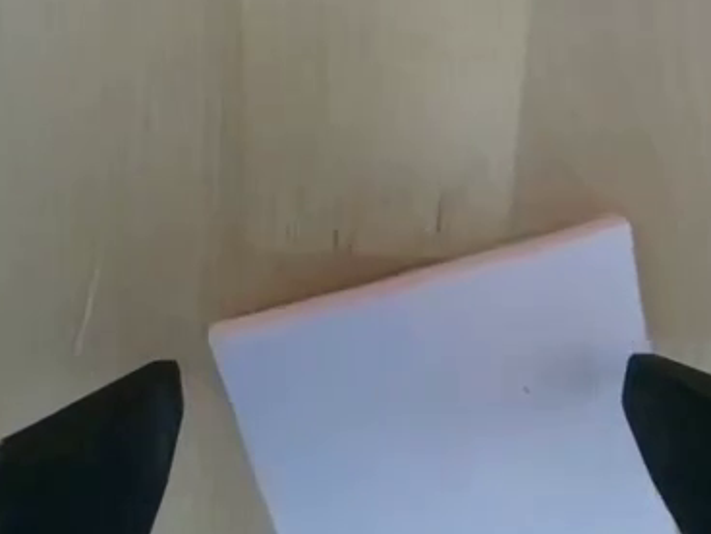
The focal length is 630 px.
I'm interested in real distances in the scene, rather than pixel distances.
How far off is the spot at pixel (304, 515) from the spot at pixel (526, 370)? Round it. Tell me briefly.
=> My estimate is 5 cm.
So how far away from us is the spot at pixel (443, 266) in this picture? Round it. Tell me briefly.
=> The camera is 11 cm from the spot at pixel (443, 266).
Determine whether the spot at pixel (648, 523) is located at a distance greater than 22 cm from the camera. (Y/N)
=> N.
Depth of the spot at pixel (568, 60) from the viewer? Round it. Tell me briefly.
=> Maybe 11 cm.
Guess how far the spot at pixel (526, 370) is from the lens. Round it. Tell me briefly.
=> 11 cm from the camera.
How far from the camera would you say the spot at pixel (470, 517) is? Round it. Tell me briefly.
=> Depth: 12 cm.
